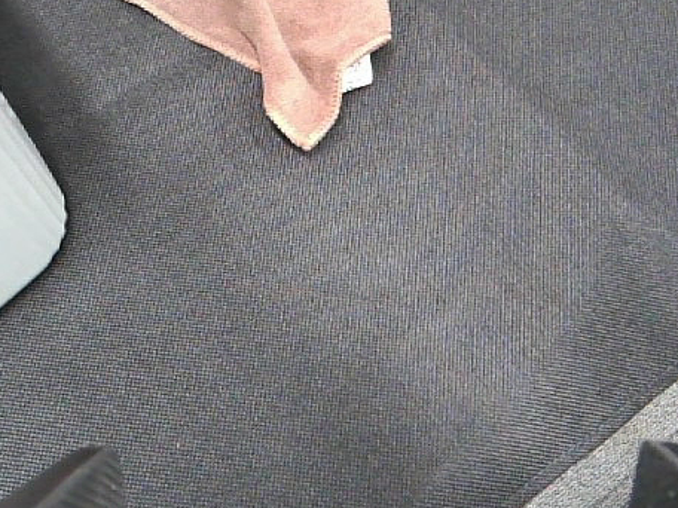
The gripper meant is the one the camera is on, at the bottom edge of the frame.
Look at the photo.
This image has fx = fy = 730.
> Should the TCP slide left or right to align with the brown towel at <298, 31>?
Left.
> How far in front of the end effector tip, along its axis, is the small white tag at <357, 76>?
30.7 centimetres.
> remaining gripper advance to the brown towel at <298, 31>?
32.6 centimetres.
